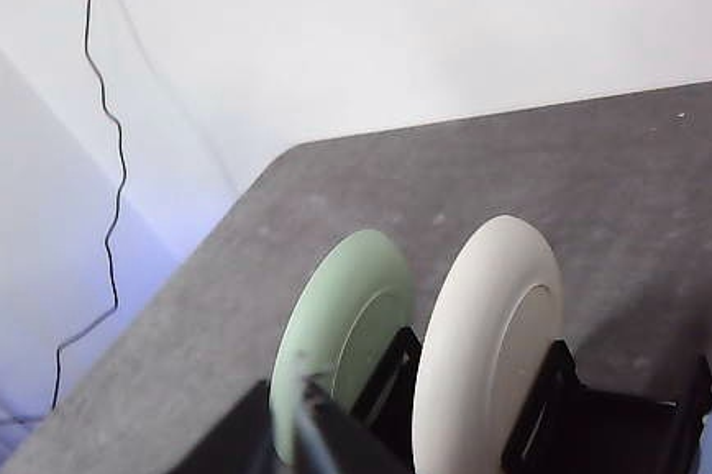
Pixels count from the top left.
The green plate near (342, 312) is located 33.7 cm from the end effector's fingertips.
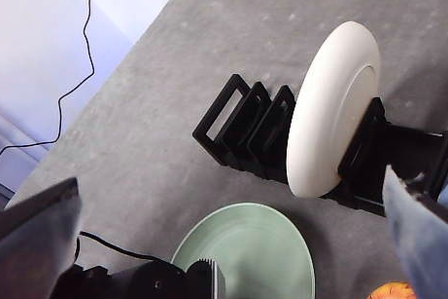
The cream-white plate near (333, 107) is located 28.5 cm from the end effector's fingertips.
